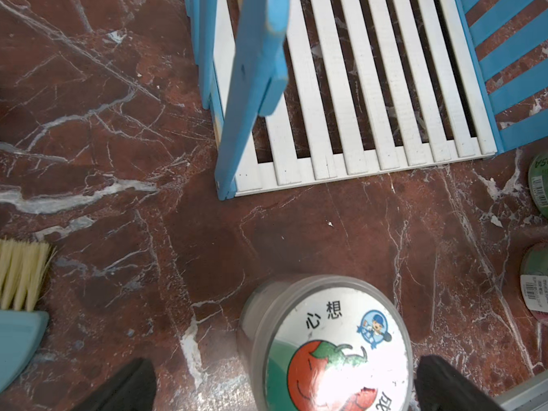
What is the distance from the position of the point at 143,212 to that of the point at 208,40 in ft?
0.379

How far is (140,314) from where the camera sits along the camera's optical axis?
0.188 m

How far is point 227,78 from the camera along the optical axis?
0.216 metres

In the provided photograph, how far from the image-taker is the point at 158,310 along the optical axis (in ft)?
0.628

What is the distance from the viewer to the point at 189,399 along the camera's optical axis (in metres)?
0.185

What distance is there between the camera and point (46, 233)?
0.185 m

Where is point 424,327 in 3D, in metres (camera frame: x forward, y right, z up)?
(0.238, 0.137, -0.104)

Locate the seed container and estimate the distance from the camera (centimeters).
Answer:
(330, 370), 12.6 centimeters

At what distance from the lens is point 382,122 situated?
0.245 meters

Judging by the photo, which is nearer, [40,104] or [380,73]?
[40,104]

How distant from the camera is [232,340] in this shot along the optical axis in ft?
0.652

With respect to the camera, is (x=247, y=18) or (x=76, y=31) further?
(x=76, y=31)

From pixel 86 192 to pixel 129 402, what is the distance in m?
0.157

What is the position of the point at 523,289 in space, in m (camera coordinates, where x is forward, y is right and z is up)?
(0.269, 0.258, -0.081)

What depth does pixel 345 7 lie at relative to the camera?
0.259 meters

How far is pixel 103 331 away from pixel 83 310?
18 millimetres

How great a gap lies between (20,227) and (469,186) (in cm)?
38.4

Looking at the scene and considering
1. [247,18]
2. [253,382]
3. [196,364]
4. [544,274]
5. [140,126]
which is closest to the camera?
[247,18]
